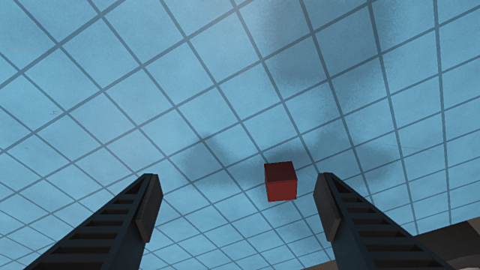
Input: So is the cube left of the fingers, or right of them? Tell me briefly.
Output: Right for the cube.
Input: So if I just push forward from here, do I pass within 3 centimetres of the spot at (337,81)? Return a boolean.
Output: false
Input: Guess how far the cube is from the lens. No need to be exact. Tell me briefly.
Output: Roughly 18 centimetres from the viewpoint.
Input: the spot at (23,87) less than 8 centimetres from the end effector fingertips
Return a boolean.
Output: false
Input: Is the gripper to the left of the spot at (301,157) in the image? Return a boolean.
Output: true
